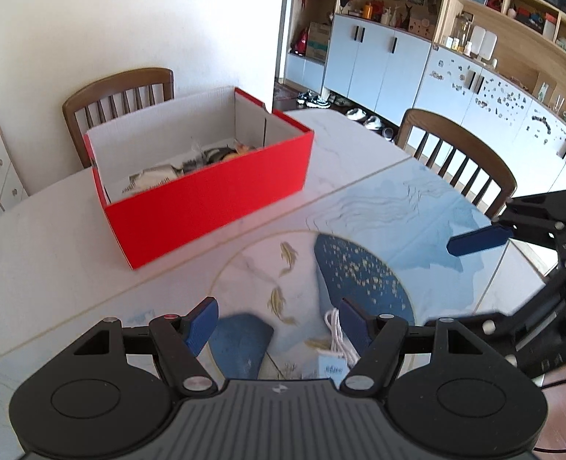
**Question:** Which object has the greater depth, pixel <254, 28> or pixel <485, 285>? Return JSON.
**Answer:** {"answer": "pixel <254, 28>"}

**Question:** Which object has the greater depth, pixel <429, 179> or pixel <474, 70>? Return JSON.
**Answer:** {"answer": "pixel <474, 70>"}

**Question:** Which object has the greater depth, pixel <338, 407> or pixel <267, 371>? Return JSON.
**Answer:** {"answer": "pixel <267, 371>"}

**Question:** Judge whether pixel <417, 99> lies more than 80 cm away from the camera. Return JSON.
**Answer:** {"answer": true}

